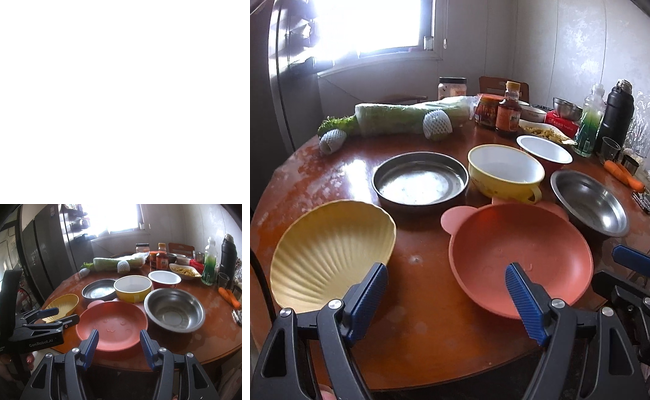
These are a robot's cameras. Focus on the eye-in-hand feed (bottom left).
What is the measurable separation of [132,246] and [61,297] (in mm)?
1335

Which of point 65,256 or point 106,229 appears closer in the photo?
point 65,256

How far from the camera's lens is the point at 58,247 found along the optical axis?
0.757 meters

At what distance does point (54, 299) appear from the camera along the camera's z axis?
1.255 feet

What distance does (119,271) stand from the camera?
0.440 metres

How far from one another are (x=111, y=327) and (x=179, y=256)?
0.684m

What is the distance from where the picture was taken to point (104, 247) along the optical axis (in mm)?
1326

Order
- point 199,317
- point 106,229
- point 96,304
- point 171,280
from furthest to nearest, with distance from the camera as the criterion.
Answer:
point 106,229 → point 171,280 → point 96,304 → point 199,317

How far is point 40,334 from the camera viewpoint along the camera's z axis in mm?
82

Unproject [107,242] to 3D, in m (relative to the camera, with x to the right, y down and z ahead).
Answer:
(-0.202, -0.927, 1.276)

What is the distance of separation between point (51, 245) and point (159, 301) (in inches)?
48.13

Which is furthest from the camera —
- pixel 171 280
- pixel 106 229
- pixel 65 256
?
pixel 106 229

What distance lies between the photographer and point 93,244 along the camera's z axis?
4.240 feet

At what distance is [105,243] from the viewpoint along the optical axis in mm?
1288

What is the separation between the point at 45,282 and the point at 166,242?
1.921m

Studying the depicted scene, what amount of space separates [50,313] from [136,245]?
0.643 m

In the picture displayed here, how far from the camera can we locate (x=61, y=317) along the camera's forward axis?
0.857 feet

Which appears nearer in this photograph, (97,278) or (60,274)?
(97,278)

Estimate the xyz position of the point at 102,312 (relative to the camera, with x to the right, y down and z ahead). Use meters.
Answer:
(-0.048, 0.028, 0.242)

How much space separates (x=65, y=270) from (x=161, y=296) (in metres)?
1.078

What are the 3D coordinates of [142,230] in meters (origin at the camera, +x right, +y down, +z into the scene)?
(0.312, -1.072, 1.097)

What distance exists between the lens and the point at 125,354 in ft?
0.519

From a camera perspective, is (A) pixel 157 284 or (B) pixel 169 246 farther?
(B) pixel 169 246
